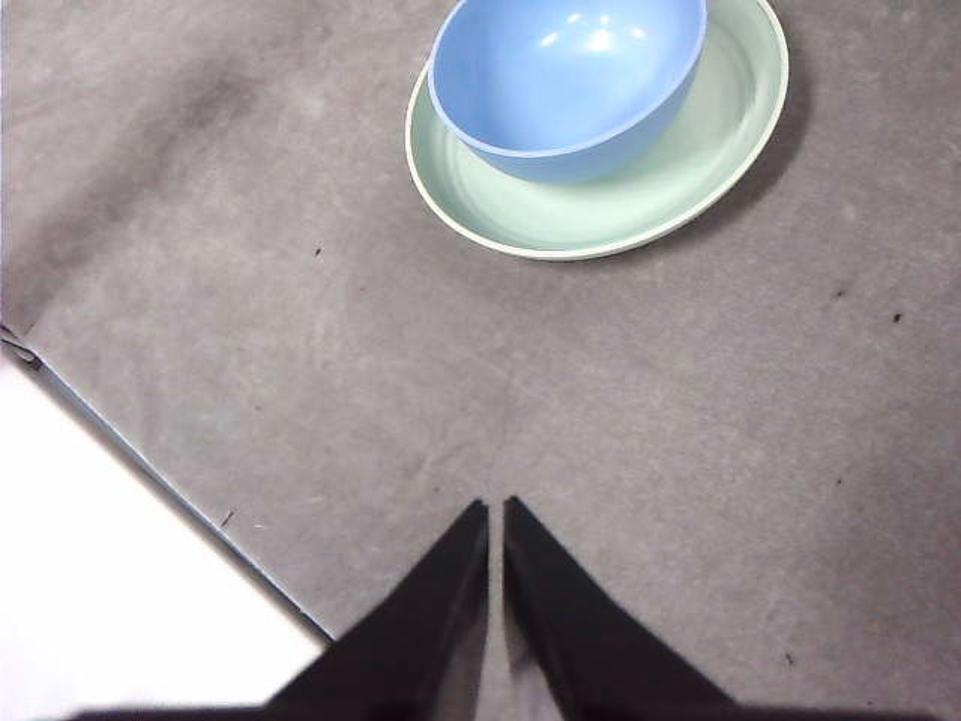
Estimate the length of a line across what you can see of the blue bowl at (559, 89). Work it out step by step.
Actual size ≈ 12.3 cm
Opposite edges: (430, 90), (686, 90)
Size in the image = 686 − 430 = 256 px
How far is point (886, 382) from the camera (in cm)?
28.0
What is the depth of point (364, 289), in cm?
38.1
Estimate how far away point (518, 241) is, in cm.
34.7
